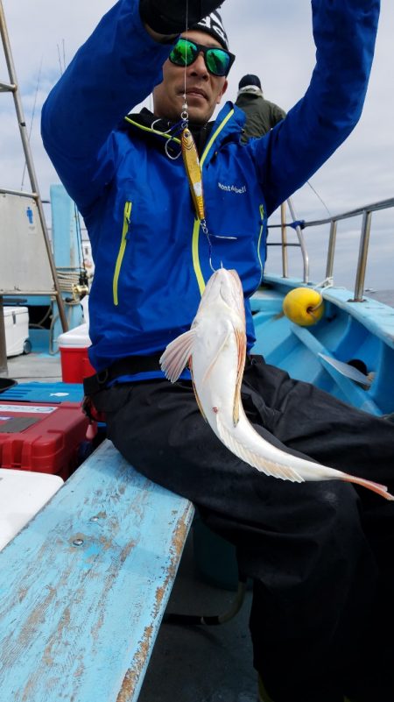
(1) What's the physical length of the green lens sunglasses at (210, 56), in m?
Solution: Around 0.126 m
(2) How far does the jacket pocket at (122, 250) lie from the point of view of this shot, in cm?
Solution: Around 120.8 cm
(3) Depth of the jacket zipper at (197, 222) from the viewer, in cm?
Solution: Around 124.0 cm
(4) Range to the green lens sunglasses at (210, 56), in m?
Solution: Around 1.292 m
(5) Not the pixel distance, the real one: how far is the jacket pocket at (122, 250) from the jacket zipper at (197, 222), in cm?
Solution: Around 16.1 cm
